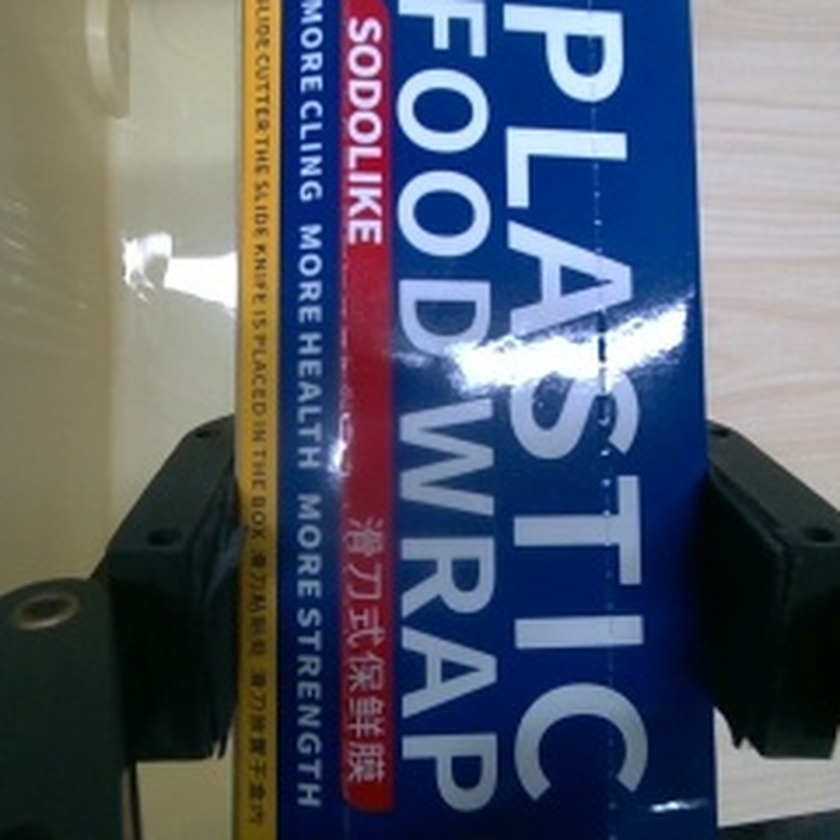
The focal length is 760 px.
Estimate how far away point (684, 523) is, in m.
0.087
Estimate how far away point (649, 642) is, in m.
0.085
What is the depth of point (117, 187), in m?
0.342
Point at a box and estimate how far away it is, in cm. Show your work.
Pixel: (470, 407)
Endpoints: (239, 418), (701, 418)
Size in pixels = 701 - 239 = 462 px
Real size: about 5.3 cm
Depth = focal length * real size / size in pixels = 760 * 5.3 / 462 = 8.7 cm
